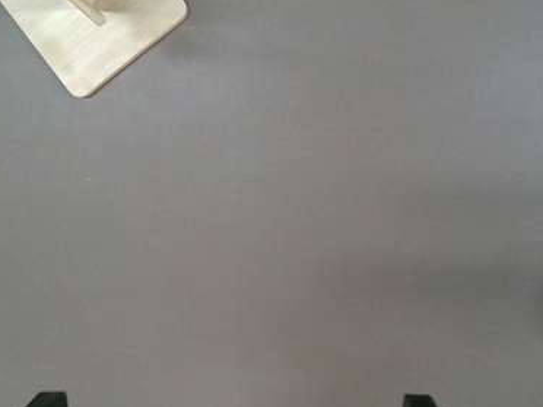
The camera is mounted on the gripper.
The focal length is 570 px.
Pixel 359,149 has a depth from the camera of 63 cm.
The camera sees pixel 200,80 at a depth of 63 cm.
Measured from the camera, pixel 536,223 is 63 cm away.
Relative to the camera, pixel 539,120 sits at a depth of 62 cm.
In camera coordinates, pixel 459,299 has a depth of 65 cm.
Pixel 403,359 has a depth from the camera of 66 cm.
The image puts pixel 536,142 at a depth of 62 cm.
